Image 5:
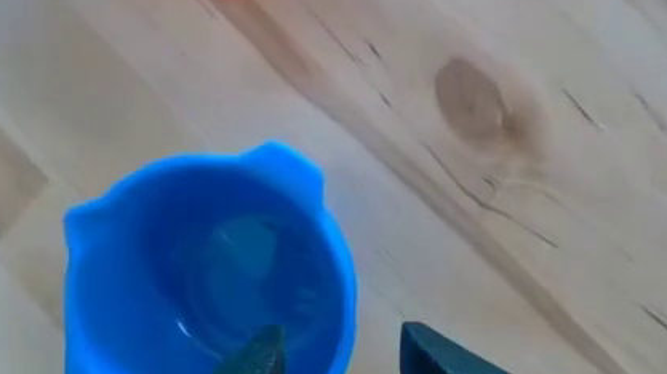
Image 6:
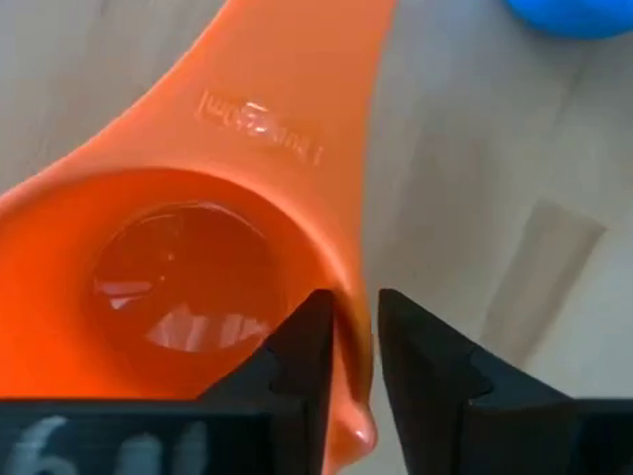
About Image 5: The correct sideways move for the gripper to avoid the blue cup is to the right.
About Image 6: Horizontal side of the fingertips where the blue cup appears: right
